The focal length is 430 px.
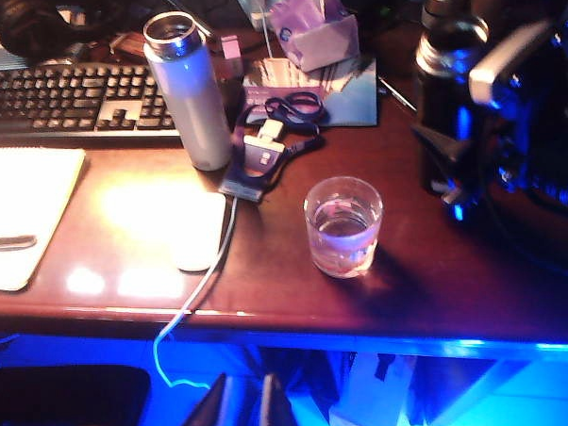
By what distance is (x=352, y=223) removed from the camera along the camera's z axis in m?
0.47

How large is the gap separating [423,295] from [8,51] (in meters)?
0.73

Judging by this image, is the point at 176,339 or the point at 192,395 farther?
the point at 192,395

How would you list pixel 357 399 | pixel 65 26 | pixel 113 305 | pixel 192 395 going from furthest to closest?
pixel 192 395, pixel 357 399, pixel 65 26, pixel 113 305

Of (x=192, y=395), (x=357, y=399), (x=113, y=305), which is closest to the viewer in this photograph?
(x=113, y=305)

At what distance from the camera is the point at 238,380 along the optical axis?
1.27 metres

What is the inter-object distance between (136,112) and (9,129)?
0.19 m

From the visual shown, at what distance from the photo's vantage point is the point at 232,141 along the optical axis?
59.7 cm

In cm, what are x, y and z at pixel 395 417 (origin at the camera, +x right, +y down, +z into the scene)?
(25.7, 46.9, 98.8)

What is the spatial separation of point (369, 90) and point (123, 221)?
15.69 inches

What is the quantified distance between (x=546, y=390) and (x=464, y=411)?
0.44m

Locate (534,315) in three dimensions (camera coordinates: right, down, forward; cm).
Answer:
(26.0, 10.6, 44.4)

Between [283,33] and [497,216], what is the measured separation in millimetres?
436

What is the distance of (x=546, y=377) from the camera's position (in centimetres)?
121.9

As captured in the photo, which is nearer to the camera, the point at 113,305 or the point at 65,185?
the point at 113,305

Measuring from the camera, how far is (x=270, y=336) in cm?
47.6

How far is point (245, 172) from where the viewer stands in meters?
0.58

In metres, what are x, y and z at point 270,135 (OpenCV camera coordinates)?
(-0.020, -0.112, 0.614)

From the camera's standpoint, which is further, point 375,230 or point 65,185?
point 65,185

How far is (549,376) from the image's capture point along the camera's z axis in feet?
4.00

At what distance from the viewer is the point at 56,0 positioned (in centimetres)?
80.8

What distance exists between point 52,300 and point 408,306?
1.324 ft

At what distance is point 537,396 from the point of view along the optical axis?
1.19 m
